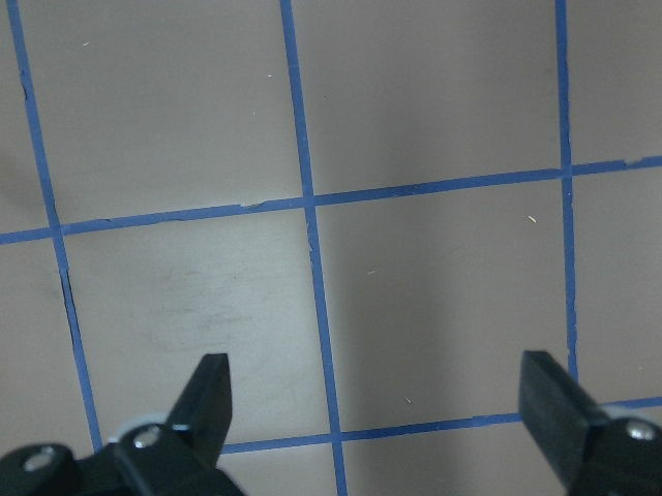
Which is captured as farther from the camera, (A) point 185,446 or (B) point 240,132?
(B) point 240,132

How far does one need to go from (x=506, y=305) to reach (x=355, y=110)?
23.4cm

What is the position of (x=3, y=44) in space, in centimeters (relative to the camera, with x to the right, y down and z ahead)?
(-29.8, -17.9, 42.6)

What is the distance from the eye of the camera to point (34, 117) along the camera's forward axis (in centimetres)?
43.6

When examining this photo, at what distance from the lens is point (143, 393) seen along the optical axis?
476 mm

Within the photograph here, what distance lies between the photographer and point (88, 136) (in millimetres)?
439

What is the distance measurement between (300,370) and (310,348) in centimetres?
2.4

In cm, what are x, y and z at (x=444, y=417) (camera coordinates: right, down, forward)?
(10.4, 17.1, 48.2)

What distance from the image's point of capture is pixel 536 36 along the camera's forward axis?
0.428 m

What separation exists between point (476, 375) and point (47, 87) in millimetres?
482

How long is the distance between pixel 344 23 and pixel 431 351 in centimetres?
31.5

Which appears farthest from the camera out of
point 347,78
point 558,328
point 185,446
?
point 558,328

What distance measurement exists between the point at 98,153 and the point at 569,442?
0.447 metres

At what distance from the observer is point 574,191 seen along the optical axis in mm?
449

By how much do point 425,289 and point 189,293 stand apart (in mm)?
225

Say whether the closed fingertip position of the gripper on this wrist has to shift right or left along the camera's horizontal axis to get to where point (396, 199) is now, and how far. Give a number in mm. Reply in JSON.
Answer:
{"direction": "right", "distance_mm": 42}

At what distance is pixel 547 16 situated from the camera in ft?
1.397

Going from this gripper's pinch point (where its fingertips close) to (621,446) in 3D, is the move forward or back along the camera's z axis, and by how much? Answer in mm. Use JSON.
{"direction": "back", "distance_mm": 65}

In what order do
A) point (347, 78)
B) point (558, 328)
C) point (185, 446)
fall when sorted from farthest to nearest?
1. point (558, 328)
2. point (347, 78)
3. point (185, 446)

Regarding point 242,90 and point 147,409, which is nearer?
point 242,90

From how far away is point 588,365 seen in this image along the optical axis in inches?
18.70

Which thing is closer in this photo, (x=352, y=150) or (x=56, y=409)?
(x=352, y=150)

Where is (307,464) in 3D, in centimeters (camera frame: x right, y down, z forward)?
(-3.2, 22.1, 48.9)

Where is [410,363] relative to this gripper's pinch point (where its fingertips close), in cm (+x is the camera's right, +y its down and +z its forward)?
(5.8, 7.6, 31.4)

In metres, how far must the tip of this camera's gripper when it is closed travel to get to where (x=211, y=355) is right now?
0.053

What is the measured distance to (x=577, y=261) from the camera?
18.08 inches

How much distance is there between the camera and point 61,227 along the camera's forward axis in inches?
17.75
